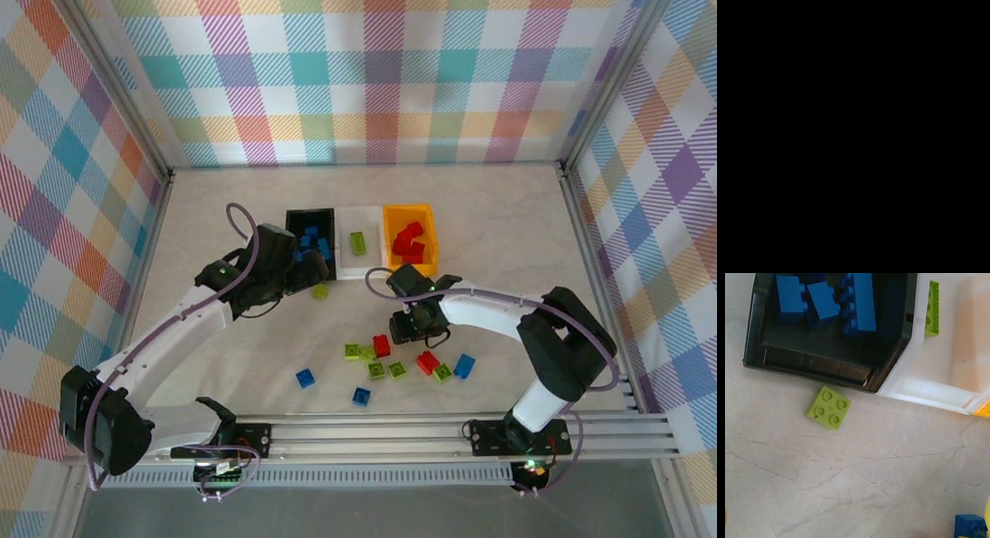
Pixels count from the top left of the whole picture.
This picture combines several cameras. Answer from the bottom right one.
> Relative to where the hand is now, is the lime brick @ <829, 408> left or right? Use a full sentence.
With respect to the fingers, the lime brick @ <829, 408> is located on the left.
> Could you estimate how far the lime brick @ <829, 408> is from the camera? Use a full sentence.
The camera's distance to the lime brick @ <829, 408> comes out to 0.24 m.
